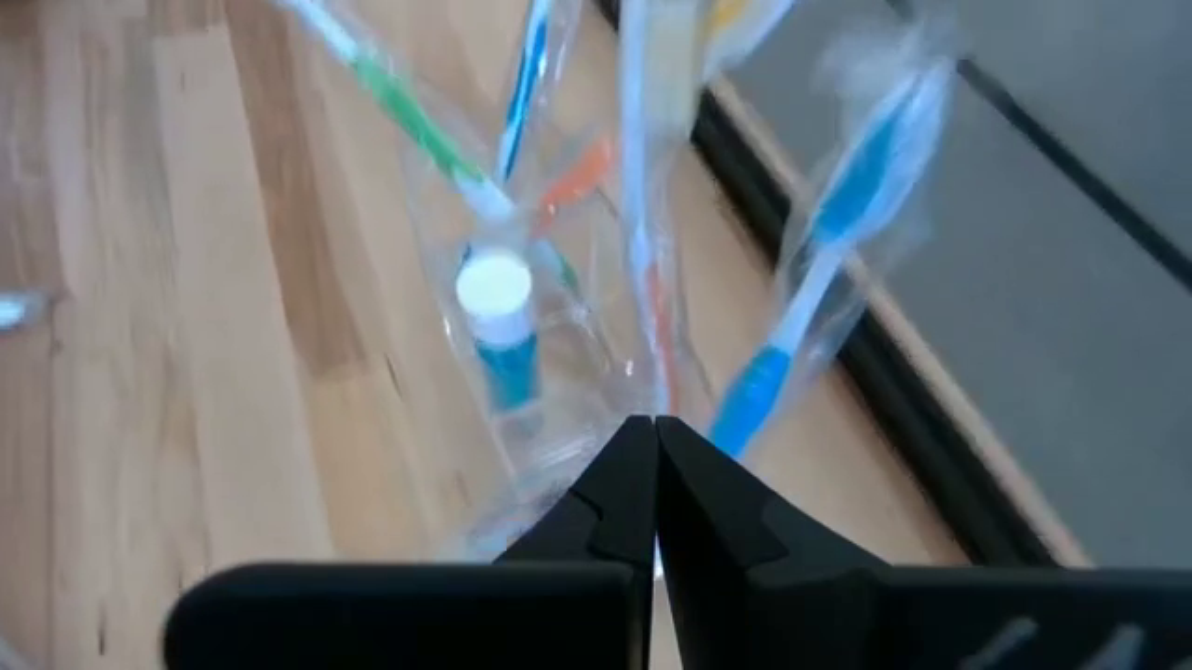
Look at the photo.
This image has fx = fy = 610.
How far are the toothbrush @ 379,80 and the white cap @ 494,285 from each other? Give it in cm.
Best guess: 9.5 centimeters.
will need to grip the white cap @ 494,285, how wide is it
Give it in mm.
Around 21 millimeters across.
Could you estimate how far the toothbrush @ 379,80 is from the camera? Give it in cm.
It's 21.2 centimeters away.
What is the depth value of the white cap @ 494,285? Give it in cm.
Maybe 17.8 centimeters.
